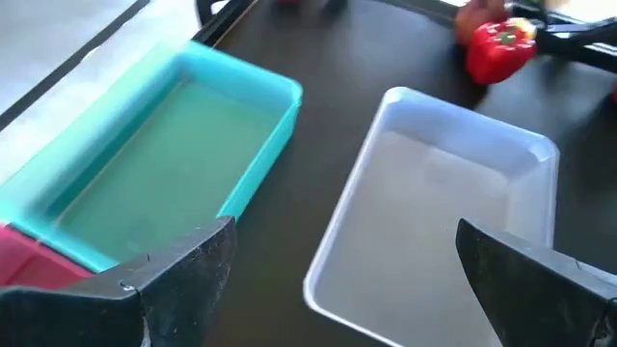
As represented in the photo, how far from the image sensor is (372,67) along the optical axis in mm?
446

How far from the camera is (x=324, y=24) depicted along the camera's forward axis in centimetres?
48.5

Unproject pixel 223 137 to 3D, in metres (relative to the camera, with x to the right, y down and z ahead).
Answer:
(-0.105, -0.048, 0.373)

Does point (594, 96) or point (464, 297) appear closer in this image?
point (464, 297)

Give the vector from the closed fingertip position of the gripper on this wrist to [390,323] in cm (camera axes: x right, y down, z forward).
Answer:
(6.5, 11.8, 18.1)

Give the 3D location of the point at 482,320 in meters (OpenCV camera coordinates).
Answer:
(0.161, 0.135, 0.291)

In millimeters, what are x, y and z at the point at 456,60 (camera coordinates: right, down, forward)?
(218, -176, 465)

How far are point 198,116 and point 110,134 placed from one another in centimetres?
9.7

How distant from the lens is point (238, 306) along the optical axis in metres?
0.291

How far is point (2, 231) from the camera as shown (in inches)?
10.01

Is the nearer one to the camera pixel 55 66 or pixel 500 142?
pixel 500 142

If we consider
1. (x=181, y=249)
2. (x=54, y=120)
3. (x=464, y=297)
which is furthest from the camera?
(x=54, y=120)

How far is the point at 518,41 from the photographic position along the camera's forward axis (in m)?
0.394

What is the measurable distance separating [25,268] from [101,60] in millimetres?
1585

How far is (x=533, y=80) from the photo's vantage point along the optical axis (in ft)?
1.490

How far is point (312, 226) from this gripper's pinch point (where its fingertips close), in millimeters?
224

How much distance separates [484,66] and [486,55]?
0.55 inches

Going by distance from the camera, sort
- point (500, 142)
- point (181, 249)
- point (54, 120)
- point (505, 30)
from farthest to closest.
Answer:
point (54, 120) > point (505, 30) > point (500, 142) > point (181, 249)

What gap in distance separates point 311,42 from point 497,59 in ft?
0.829

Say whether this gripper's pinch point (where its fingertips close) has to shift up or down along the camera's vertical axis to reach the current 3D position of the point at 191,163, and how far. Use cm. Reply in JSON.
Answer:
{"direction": "up", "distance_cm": 3.5}

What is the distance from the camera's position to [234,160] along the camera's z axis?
0.360 m

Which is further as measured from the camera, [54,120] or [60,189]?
[54,120]

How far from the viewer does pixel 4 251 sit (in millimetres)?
262

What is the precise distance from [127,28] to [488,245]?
199.5cm

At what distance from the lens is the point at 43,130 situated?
131.6 centimetres

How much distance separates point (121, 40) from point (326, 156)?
169.4cm

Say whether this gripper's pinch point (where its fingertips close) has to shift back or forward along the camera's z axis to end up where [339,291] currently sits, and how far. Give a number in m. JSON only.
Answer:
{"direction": "forward", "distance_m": 0.193}
